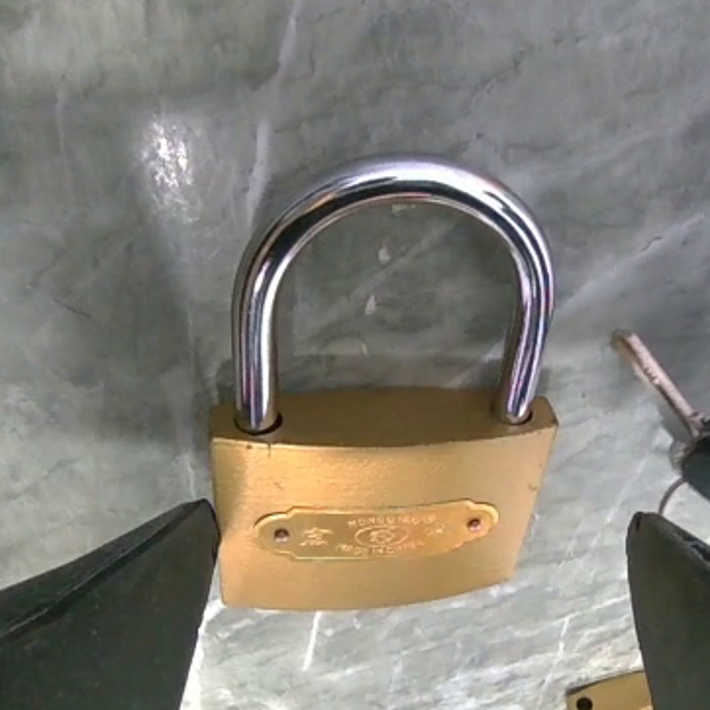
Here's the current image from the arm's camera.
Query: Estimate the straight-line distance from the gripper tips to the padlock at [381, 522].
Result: 0.9 centimetres
